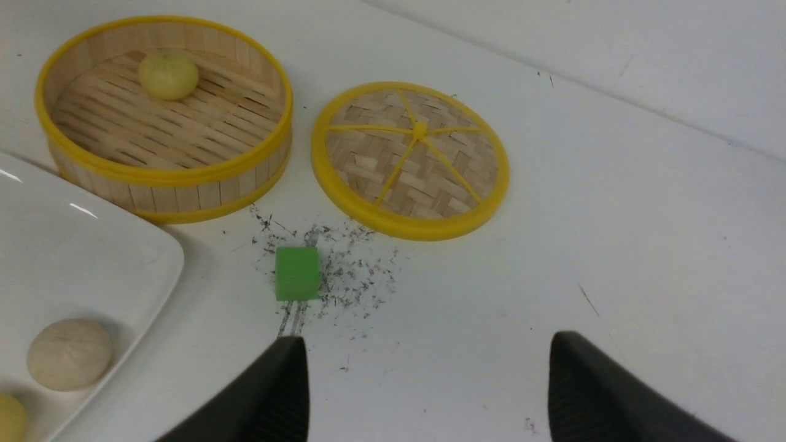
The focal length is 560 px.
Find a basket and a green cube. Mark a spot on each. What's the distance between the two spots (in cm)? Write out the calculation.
Basket: at (181, 158), depth ≈ 51.4 cm
Green cube: at (296, 258), depth ≈ 47.3 cm
Difference across the image ≈ 14.5 cm
Depth difference = 51.4 - 47.3 = 4.1 cm
Total distance = √(difference across the image² + depth difference²) = √(14.5² + 4.1²) = 15.1 cm
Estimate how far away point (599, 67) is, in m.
0.757
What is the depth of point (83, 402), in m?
0.386
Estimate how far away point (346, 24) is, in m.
0.747
